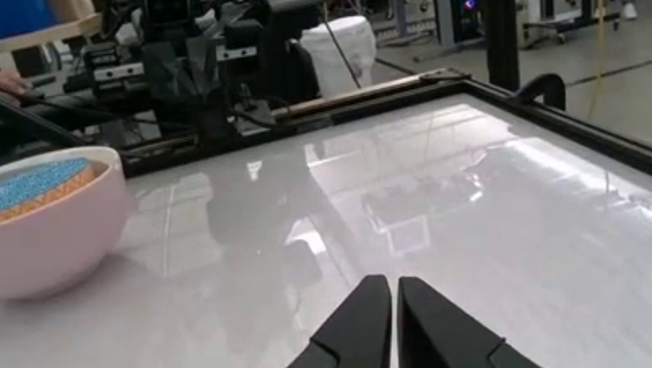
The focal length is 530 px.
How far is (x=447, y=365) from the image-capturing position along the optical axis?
0.07 metres

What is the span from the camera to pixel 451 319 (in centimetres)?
8.0

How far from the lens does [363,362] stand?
6.7cm

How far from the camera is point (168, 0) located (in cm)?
56.6

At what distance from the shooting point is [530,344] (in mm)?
302

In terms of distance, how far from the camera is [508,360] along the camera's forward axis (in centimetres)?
6.7

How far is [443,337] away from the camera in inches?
2.91

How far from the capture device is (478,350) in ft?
0.23

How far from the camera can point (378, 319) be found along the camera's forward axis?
0.08 meters
